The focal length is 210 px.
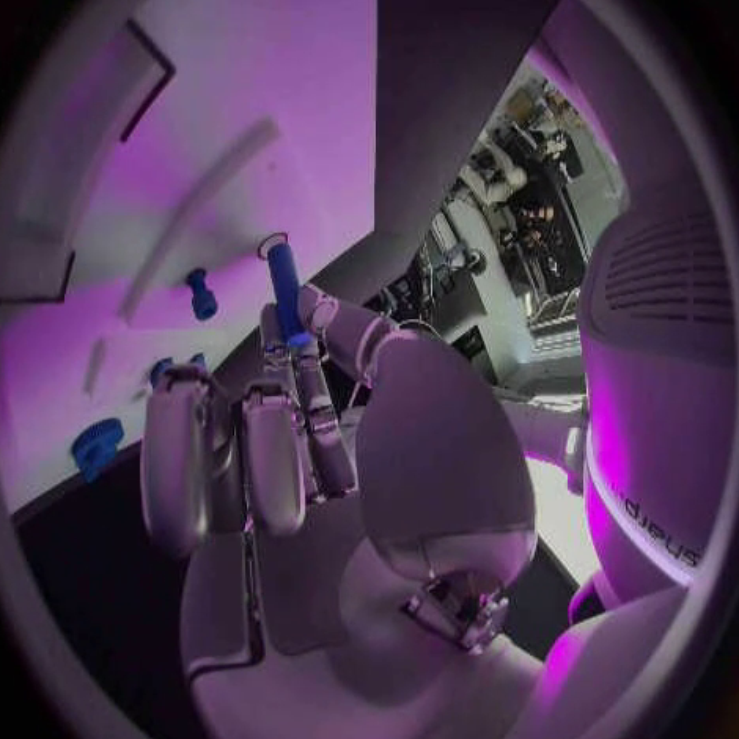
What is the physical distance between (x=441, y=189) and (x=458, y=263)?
4.450 feet

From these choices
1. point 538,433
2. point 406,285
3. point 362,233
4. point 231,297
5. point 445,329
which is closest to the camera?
point 231,297

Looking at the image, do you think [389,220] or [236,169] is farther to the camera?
[389,220]

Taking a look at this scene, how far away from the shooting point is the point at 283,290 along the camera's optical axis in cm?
11.3

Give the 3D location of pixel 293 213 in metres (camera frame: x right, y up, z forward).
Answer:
(-0.047, 0.078, 0.113)

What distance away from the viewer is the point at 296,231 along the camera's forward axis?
13.2 centimetres

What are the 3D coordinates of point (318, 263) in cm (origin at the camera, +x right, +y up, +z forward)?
(-5.1, 8.7, 20.1)

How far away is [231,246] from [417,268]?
60.9cm

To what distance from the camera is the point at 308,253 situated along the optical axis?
0.562 ft

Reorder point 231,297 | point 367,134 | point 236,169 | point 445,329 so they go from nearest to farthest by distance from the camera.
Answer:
1. point 236,169
2. point 367,134
3. point 231,297
4. point 445,329

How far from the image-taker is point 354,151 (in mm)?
102

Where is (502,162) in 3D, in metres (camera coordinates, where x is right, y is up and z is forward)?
(1.384, 1.704, 1.537)

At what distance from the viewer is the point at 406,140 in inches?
4.63

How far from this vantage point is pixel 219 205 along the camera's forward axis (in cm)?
6.7

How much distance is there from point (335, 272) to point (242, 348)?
5.91 inches

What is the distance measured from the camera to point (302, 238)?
144mm

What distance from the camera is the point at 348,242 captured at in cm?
20.9

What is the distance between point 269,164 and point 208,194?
0.03 m

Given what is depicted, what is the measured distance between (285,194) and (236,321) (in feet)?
0.40

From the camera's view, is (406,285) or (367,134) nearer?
(367,134)

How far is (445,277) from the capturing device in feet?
4.65

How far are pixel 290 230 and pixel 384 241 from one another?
19.1 cm
